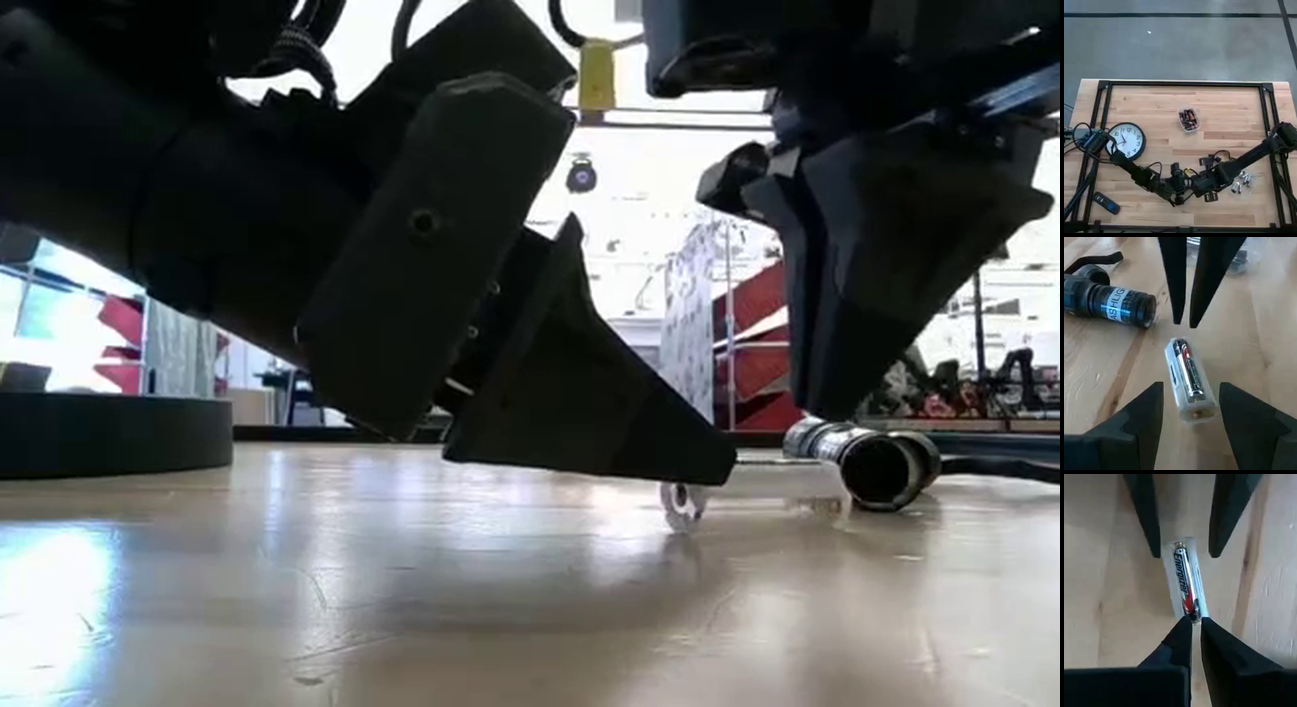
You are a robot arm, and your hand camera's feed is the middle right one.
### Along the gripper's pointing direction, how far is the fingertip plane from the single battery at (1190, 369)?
1.2 cm.

